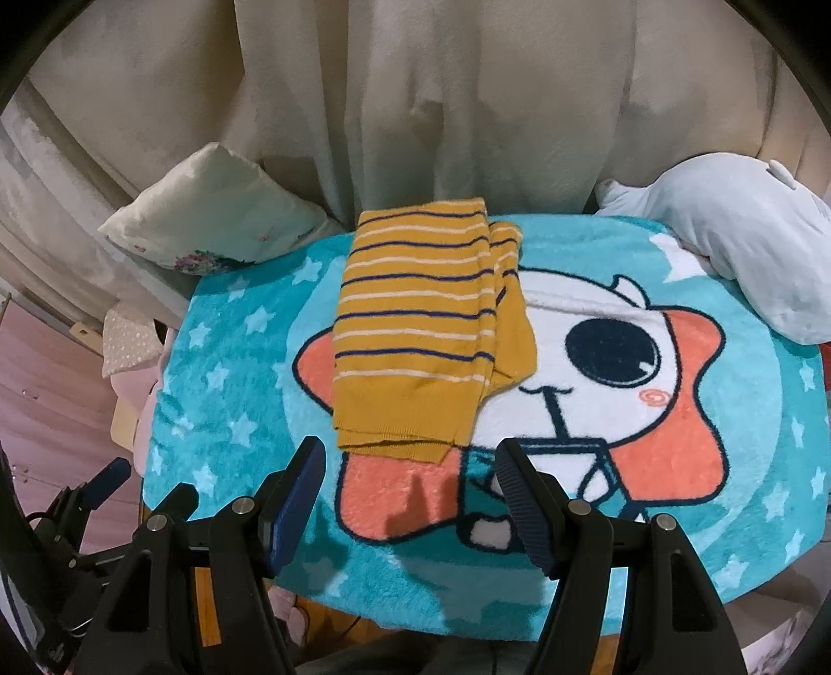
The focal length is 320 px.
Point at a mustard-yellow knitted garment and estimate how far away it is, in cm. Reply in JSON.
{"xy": [431, 324], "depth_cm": 27.9}
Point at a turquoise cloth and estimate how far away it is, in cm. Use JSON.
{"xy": [246, 388], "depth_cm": 37.1}
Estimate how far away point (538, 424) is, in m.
0.261
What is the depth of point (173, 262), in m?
0.380
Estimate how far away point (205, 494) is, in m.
0.323
